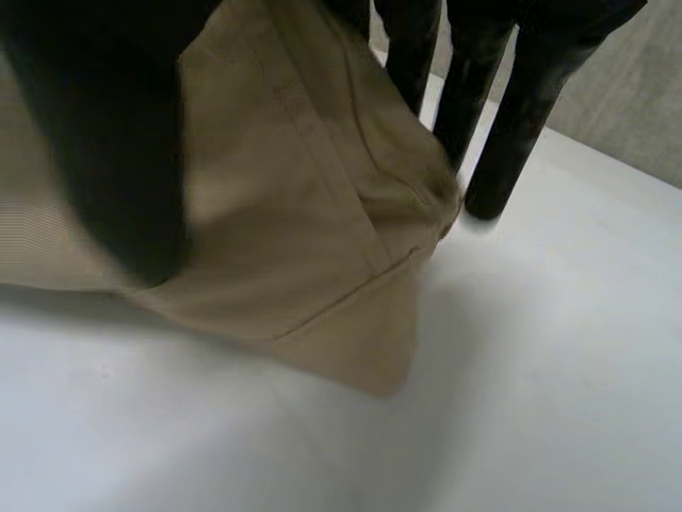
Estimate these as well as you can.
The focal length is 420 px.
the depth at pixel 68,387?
roughly 4.6in
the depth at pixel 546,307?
roughly 7.9in
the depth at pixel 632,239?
roughly 11.7in
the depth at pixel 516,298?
roughly 7.9in
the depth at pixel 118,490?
roughly 3.9in
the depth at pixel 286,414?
roughly 4.9in
